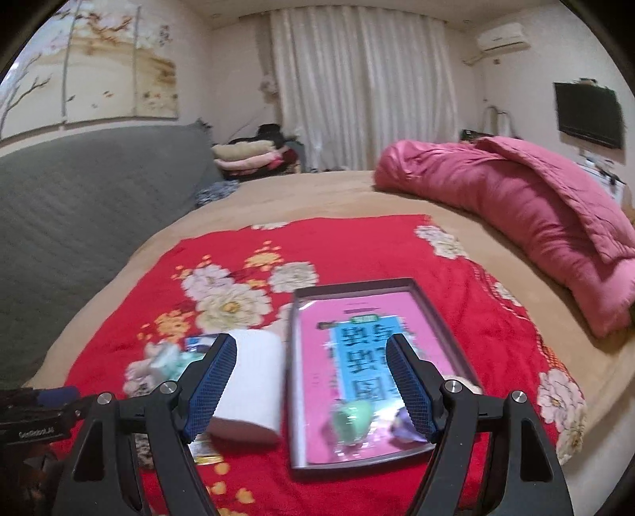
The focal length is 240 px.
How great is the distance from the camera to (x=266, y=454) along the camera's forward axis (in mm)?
213

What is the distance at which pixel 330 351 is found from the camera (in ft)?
1.121

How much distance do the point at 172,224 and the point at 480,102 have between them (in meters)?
3.772

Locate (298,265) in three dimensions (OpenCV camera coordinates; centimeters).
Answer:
(-3.5, -1.4, 57.5)

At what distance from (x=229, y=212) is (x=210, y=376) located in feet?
3.528

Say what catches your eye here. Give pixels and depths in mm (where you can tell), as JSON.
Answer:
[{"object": "paper roll", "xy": [253, 381], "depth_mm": 234}, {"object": "rolled pink quilt", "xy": [516, 198], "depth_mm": 504}, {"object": "wall television", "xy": [587, 115]}, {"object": "dark-rimmed tray", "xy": [357, 284], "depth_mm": 438}, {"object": "grey padded headboard", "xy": [79, 198]}]

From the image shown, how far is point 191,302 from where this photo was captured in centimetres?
49.0

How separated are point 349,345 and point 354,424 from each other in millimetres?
150

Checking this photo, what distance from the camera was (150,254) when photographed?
0.752m

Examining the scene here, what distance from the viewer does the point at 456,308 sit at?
1.253ft

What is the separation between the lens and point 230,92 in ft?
7.264

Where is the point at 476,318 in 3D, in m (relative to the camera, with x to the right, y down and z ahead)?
(0.277, 0.081, 0.345)

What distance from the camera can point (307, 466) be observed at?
19.5cm

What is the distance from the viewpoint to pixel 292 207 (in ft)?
3.260

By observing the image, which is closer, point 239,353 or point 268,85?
point 239,353

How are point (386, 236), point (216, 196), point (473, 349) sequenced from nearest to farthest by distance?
1. point (473, 349)
2. point (386, 236)
3. point (216, 196)

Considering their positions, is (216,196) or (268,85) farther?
(268,85)

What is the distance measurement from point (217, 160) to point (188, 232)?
120.1 centimetres
